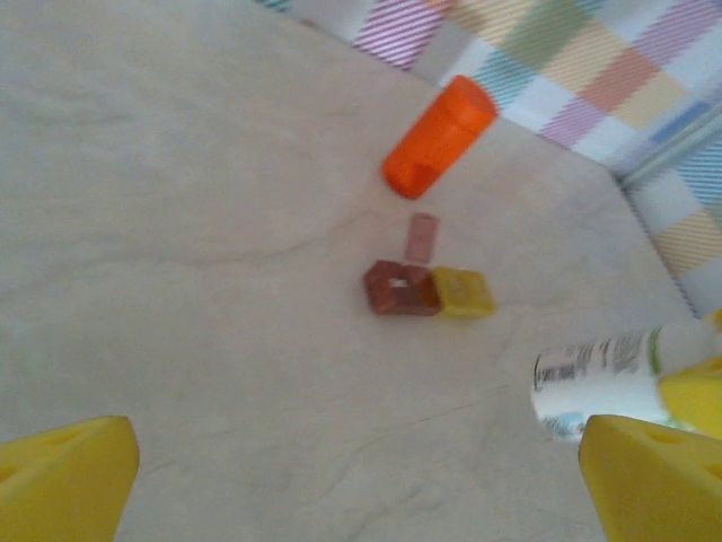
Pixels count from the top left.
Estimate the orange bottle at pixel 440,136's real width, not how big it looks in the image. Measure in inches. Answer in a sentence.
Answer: The width of the orange bottle at pixel 440,136 is 1.9 inches.
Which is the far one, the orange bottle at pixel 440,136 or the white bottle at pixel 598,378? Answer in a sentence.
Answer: From the camera's viewpoint, the farther of the orange bottle at pixel 440,136 and the white bottle at pixel 598,378 is the orange bottle.
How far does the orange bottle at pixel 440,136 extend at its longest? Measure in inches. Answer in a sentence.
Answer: From one end to the other, the orange bottle at pixel 440,136 is roughly 4.5 inches.
